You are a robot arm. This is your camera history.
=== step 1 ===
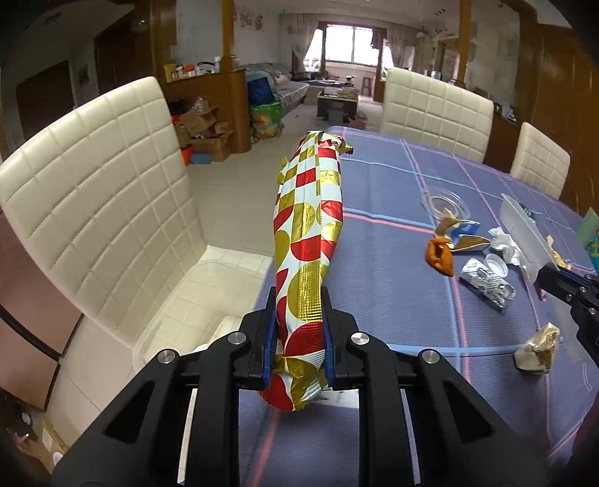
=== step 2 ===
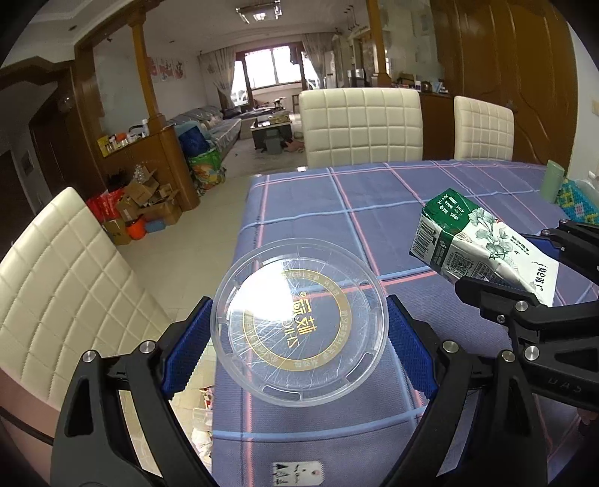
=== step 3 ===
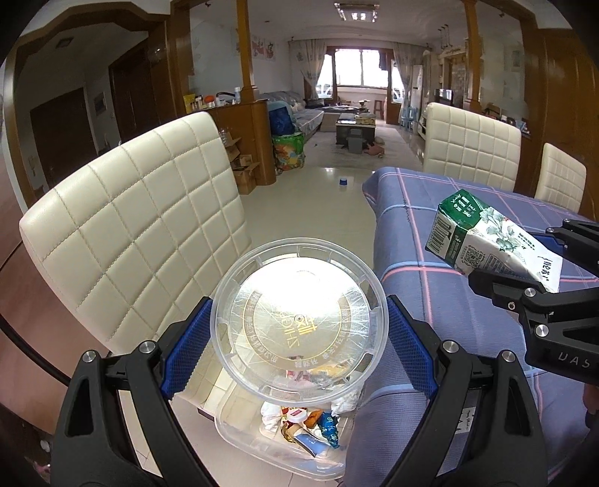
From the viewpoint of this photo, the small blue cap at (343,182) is 224.5 cm away.
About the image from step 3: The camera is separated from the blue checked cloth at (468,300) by 22.9 cm.
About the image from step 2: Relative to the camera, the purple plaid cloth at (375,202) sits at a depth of 41.2 cm.
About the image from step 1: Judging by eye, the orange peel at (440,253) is 22.9 cm from the camera.
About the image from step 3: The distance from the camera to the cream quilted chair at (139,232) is 26.2 cm.
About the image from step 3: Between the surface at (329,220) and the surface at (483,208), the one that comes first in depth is the surface at (483,208).
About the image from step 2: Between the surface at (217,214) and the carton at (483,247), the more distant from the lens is the surface at (217,214).
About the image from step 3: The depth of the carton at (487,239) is 10.4 cm.
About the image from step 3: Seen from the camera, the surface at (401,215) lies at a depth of 38.5 cm.
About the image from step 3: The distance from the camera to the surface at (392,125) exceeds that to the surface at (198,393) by 444.3 cm.
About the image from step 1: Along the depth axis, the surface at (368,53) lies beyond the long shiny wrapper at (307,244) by 389.7 cm.
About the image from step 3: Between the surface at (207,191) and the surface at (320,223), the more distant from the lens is the surface at (320,223).
